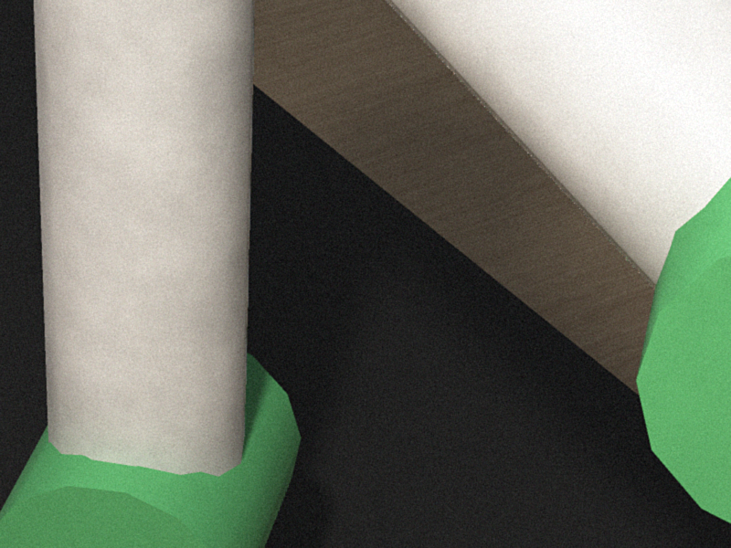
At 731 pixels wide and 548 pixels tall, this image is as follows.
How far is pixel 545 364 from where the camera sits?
4.217 feet

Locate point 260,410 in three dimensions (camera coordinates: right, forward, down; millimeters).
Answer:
(-44, 1002, 57)

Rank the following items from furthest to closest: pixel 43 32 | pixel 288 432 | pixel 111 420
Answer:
pixel 288 432 > pixel 111 420 > pixel 43 32

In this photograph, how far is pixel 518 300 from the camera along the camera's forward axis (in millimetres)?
1338

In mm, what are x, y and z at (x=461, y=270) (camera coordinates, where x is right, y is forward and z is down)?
(55, 1365, -2)

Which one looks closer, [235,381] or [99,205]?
[99,205]

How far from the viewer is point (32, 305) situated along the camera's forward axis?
4.396 ft

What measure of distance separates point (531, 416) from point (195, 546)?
1.158ft

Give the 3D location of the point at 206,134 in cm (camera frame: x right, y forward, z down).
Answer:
(-5.7, 86.4, -5.0)

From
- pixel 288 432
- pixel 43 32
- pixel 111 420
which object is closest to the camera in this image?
pixel 43 32

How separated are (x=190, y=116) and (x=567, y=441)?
43.2 cm

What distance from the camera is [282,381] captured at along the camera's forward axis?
1.276 m

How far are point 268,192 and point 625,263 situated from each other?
1112 millimetres

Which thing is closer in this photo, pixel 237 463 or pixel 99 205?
pixel 99 205

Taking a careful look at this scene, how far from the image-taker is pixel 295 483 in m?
1.201

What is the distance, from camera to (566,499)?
3.897 ft

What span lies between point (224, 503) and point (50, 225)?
5.38 inches

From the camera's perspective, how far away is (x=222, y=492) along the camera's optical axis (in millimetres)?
954

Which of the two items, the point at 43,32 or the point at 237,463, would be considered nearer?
the point at 43,32

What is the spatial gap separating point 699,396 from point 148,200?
0.290 metres

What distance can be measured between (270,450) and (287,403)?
0.032 metres

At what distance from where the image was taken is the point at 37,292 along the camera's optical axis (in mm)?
1351

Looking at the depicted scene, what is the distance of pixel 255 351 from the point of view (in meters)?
1.300
